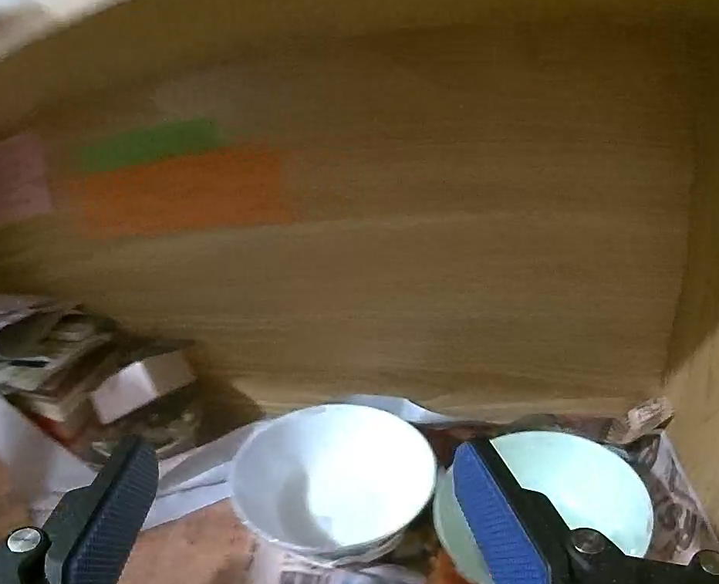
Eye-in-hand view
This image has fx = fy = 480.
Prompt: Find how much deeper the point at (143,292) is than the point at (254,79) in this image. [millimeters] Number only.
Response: 80

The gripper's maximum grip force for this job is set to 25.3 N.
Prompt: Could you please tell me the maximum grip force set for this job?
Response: The maximum grip force is set to 25.3 N.

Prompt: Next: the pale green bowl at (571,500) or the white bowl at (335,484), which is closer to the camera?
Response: pale green bowl

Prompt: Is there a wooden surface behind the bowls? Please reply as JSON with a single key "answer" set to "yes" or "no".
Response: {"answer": "yes"}

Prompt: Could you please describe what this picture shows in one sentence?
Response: Two gripper fingers are in front of a white bowl and a pale green bowl resting on printed paper, with a wooden panel behind them and a pile of papers and small items to the left.

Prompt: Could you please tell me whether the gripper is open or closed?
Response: Open

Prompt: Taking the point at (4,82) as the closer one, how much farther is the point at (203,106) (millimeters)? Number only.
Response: 177

